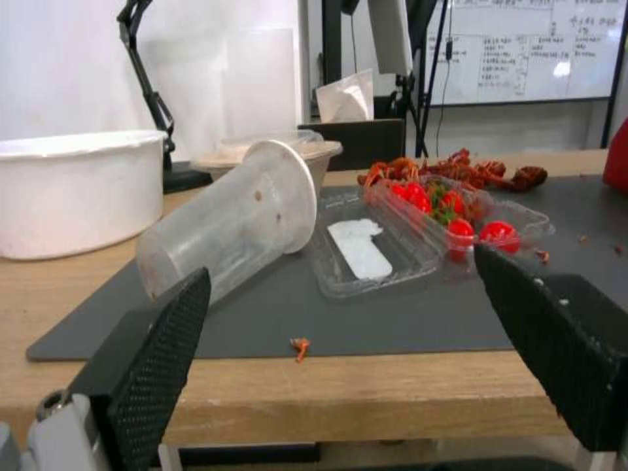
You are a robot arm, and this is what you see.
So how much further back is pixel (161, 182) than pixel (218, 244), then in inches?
8.3 inches
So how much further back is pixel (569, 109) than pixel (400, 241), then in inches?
94.3 inches
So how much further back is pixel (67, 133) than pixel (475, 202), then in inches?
16.2 inches
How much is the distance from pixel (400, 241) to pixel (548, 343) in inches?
9.6 inches
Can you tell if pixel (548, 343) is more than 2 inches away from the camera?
yes
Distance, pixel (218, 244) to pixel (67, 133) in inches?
31.1 inches
